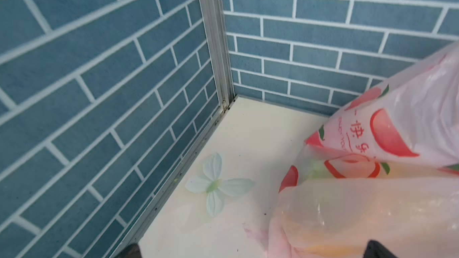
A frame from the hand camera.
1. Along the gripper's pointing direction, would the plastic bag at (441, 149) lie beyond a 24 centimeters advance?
No.
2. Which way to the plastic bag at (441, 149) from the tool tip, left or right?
Right.
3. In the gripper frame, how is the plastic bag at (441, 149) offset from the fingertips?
Right 17.7 centimeters / down 3.2 centimeters / forward 11.3 centimeters.
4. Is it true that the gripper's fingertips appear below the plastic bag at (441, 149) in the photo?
Yes.
